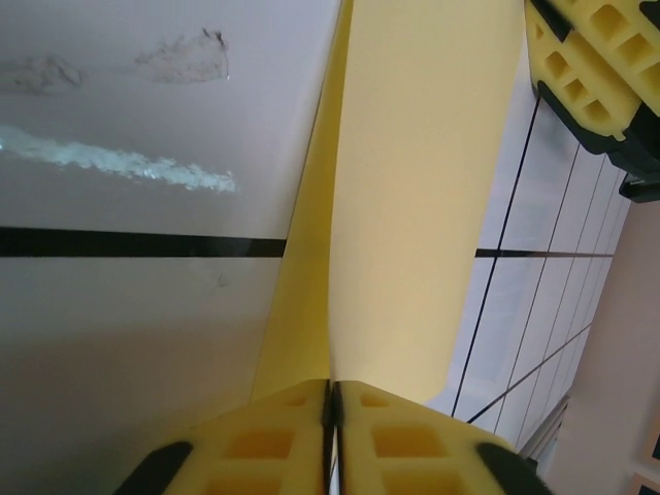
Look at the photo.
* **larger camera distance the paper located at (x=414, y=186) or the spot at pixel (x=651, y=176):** The spot at pixel (x=651, y=176).
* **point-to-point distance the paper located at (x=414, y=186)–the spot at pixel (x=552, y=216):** 176 millimetres.
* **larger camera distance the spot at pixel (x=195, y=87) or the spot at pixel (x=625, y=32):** The spot at pixel (x=625, y=32).
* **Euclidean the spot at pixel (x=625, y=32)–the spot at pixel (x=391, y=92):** 80 millimetres.
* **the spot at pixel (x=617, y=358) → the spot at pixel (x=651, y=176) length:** 549 millimetres.
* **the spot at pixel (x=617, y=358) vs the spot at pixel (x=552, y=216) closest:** The spot at pixel (x=552, y=216).
